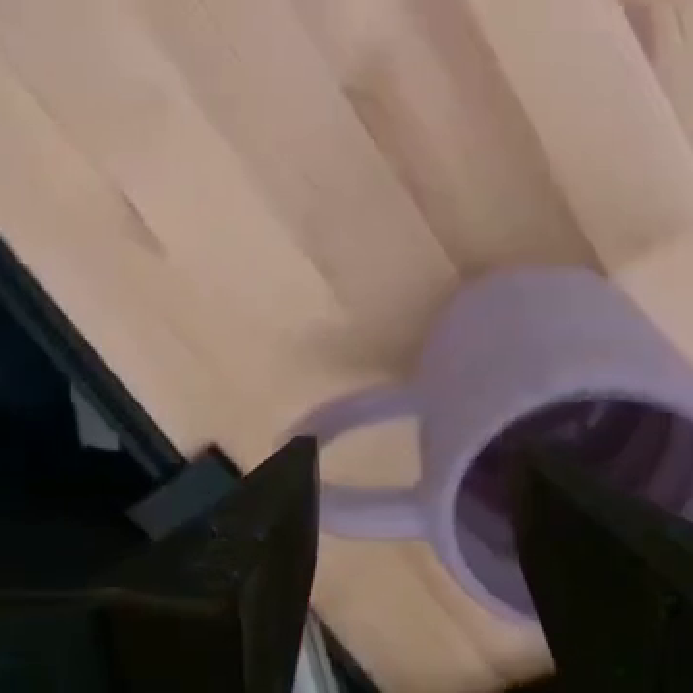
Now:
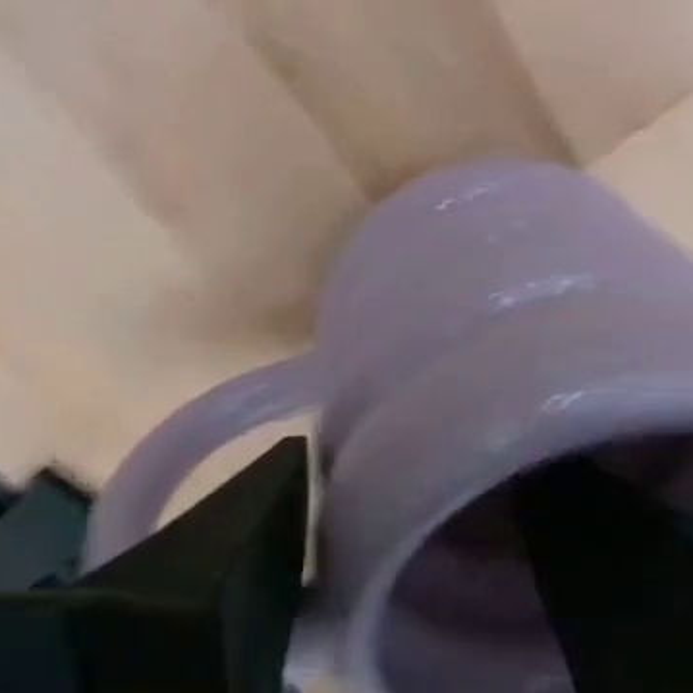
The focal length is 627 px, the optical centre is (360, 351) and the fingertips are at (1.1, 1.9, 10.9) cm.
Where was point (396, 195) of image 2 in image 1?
[481, 281]
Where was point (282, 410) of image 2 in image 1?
[391, 411]
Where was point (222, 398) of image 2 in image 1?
[350, 403]
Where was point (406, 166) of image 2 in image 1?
[487, 262]
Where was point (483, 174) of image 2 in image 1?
[538, 271]
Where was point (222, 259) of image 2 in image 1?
[361, 310]
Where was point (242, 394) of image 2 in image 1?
[365, 402]
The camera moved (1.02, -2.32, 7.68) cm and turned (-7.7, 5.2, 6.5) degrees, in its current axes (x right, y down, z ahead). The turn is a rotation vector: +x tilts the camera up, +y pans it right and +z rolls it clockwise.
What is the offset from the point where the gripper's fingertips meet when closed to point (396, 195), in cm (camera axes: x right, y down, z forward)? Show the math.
In image 1: (481, 281)
Lens distortion: small
Without the rotation = (481, 281) rotated by (7.7, -5.2, -6.5) degrees = (412, 185)
Disparity in x = 412 - 396 = 16 px
Pixels from centre = 412 - 360 = 52 px
Depth = (focal length * move right - pixels from centre * move ahead) / disparity = (627 * 1.02 - 52 * 7.68) / 16 = (639.54 - 399.36) / 16 = 240.18 / 16 = 15.0 cm
Right of the camera = (x - centre x) * depth / focal length = (396 - 360) * 15.0 / 627 = 0.9 cm
Down from the camera = (y - centre y) * depth / focal length = (195 - 351) * 15.0 / 627 = -3.7 cm
From the fingertips = (right, down, depth) - fingertips = (0.9, -3.7, 15.0) - (1.1, 1.9, 10.9) = (-0.2, -5.6, 4.1) cm
Between the fingers? no
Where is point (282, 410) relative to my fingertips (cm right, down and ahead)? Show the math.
In image 1: (391, 411)
Lens distortion: small
Without the rotation = (391, 411) rotated by (7.7, -5.2, -6.5) degrees = (336, 326)
Disparity in y = 326 - 410 = -84 px
Pixels from centre = 326 - 351 = -25 px
Depth = (focal length * move down - pixels from centre * move ahead) / disparity = (627 * (-2.32) - (-25) * 7.68) / (-84) = (-1454.64 - (-192)) / (-84) = -1262.64 / (-84) = 15.0 cm
Right of the camera = (x - centre x) * depth / focal length = (282 - 360) * 15.0 / 627 = -1.9 cm
Down from the camera = (y - centre y) * depth / focal length = (410 - 351) * 15.0 / 627 = 1.4 cm
From the fingertips = (right, down, depth) - fingertips = (-1.9, 1.4, 15.0) - (1.1, 1.9, 10.9) = (-3.0, -0.5, 4.1) cm
Between the fingers? no
